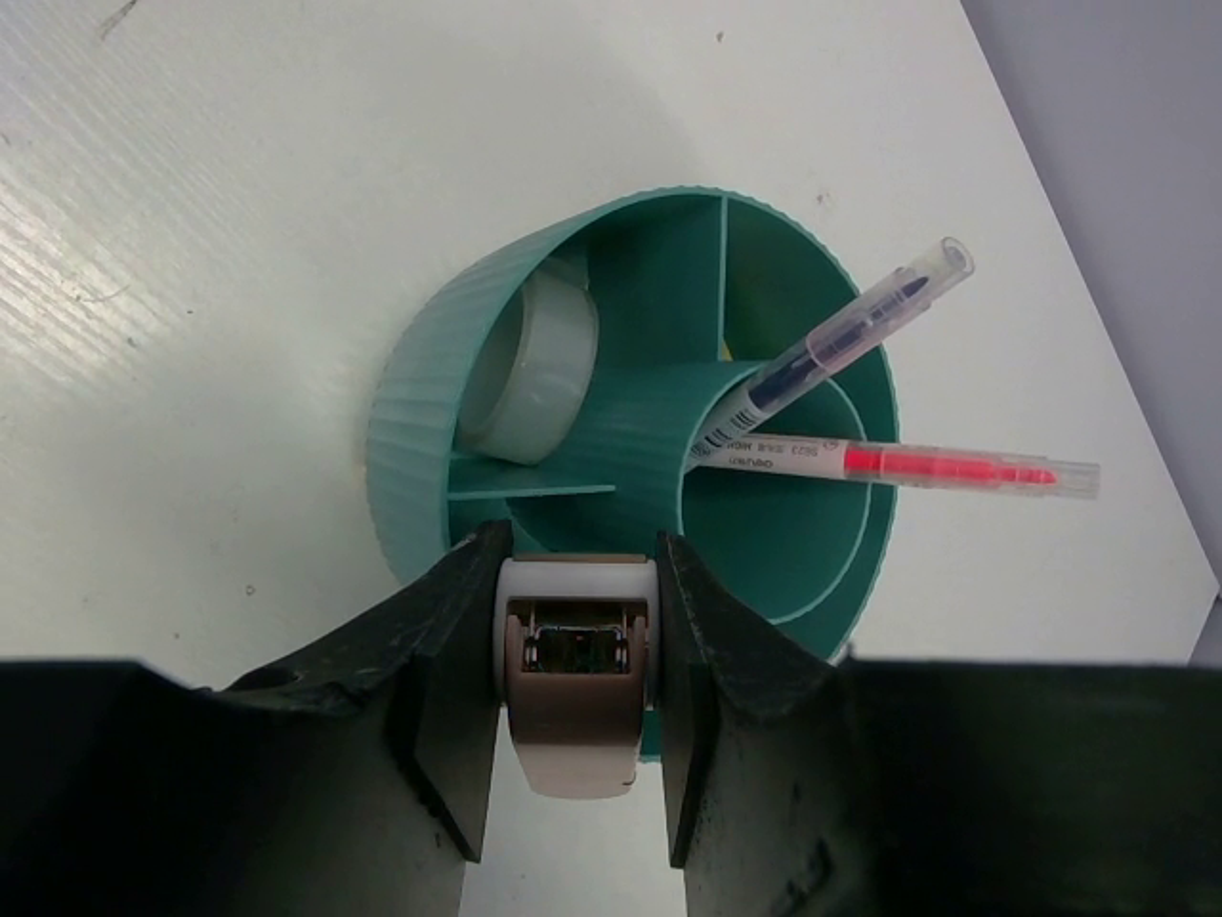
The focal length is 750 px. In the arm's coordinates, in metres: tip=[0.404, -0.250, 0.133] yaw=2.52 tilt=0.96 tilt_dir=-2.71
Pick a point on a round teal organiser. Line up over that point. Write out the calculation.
Round teal organiser: at (694, 268)
Going straight down, the gripper lands at: (580, 549)
Offset right in the picture ≈ 0.054 m
Offset up in the picture ≈ 0.065 m
Picture right, in the arm's axes = (cos(yaw), sin(yaw)) = (cos(2.52), sin(2.52)) = (-0.813, 0.582)
Picture up, in the arm's axes = (-sin(yaw), cos(yaw)) = (-0.582, -0.813)
Move = offset right × picture right + offset up × picture up = 0.054 × (-0.813, 0.582) + 0.065 × (-0.582, -0.813) = (-0.082, -0.021) m
New position = tip + move = (0.404, -0.250) + (-0.082, -0.021) = (0.322, -0.271) m
Length of the move = √((-0.082)² + (-0.021)²) = 0.085 m
Lined up before the move (within 0.02 m)? 0.085 ≥ 0.02, so no
